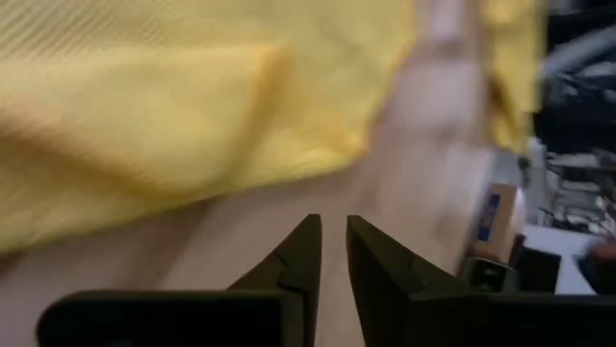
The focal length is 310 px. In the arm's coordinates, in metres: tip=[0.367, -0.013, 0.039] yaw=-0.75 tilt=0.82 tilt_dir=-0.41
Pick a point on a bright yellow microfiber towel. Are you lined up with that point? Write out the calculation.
Bright yellow microfiber towel: pixel (180, 101)
Spot straight below the gripper: (255, 210)
Gap right in the image ≈ -0.039 m
Gap up in the image ≈ 0.045 m
Image right, in the arm's axes = (cos(yaw), sin(yaw)) = (cos(-0.75), sin(-0.75)) = (0.732, -0.682)
Image up, in the arm's axes = (-sin(yaw), cos(yaw)) = (0.682, 0.732)
Move = gap right · image right + gap up · image up = -0.039 · (0.732, -0.682) + 0.045 · (0.682, 0.732) = (0.002, 0.060) m
New position = tip + move = (0.367, -0.013) + (0.002, 0.060) = (0.369, 0.047) m
Distance to move = √(0.002² + 0.060²) = 0.060 m
Lined up (within 0.02 m)? 0.060 ≥ 0.02, so no
